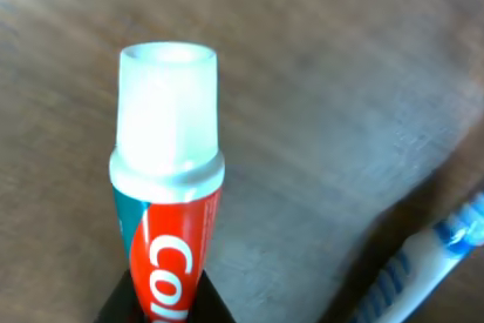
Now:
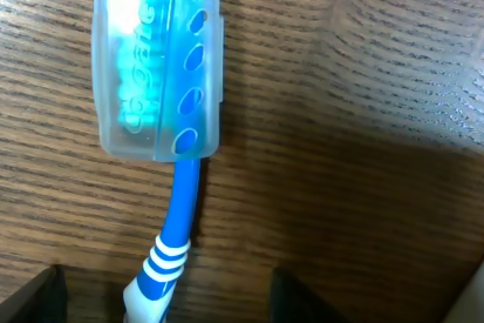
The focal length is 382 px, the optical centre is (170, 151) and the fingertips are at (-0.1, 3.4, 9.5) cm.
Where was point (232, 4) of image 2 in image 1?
out of view
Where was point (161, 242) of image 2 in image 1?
out of view
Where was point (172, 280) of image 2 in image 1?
[473, 245]
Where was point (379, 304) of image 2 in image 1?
out of view
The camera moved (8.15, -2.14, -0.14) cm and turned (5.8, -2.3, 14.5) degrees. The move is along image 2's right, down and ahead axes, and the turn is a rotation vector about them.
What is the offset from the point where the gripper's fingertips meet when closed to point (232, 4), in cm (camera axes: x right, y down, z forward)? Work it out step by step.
In image 1: out of view, so can't triangulate
Estimated depth ≈ 8.2 cm
Right of the camera = (x - centre x) × depth / focal length = (232 - 170) × 8.2 / 382 = 1.3 cm
Down from the camera = (y - centre y) × depth / focal length = (4 - 151) × 8.2 / 382 = -3.2 cm
Offset = (right, down, depth) - fingertips = (1.3, -3.2, 8.2) - (-0.1, 3.4, 9.5) = (1.4, -6.6, -1.3) cm
Would the fingertips close on that exact spot? no
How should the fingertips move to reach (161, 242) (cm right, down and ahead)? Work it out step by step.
In image 1: out of view, so can't triangulate
Estimated depth ≈ 8.8 cm
Right of the camera = (x - centre x) × depth / focal length = (161 - 170) × 8.8 / 382 = -0.2 cm
Down from the camera = (y - centre y) × depth / focal length = (242 - 151) × 8.8 / 382 = 2.1 cm
Offset = (right, down, depth) - fingertips = (-0.2, 2.1, 8.8) - (-0.1, 3.4, 9.5) = (-0.1, -1.3, -0.7) cm
Would the fingertips close on that exact spot? maybe
